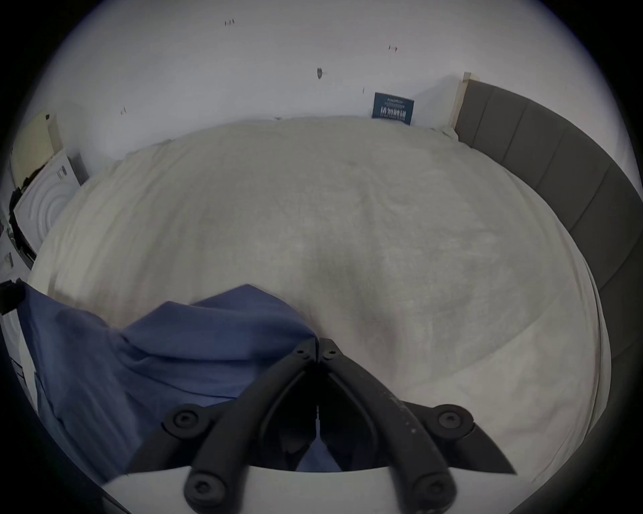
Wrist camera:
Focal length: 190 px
How far from the camera would you say point (381, 323) is?
Maybe 13 cm.
How far from the camera would you say point (340, 217) is?
Maybe 20 cm.
How far from the camera would you say point (427, 228) is?
Maybe 19 cm.
How far from the camera would you say point (237, 321) is?
Maybe 11 cm.
How far from the camera would you say point (209, 404) is?
Maybe 9 cm.
How far from the camera would you say point (327, 252) is?
Maybe 17 cm.
What's the depth of point (406, 366) in this frame?
It's roughly 11 cm from the lens.
distance point (209, 404) and point (340, 217)
Close to 20 cm.
